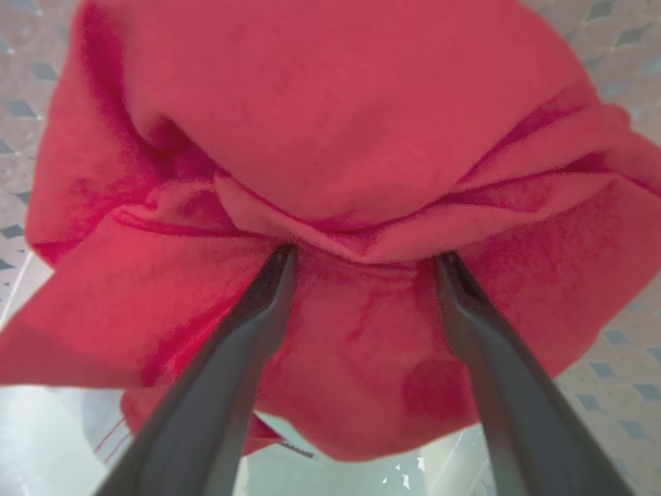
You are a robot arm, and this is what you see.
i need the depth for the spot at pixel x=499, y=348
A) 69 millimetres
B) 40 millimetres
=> A)
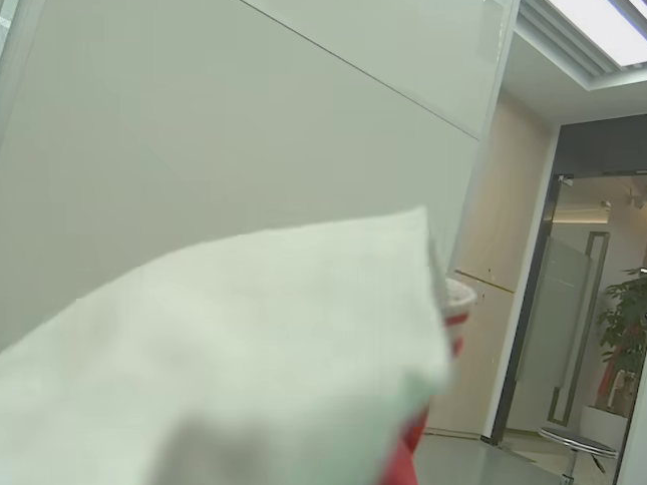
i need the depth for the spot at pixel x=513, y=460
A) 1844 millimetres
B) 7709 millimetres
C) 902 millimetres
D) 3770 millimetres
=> D)
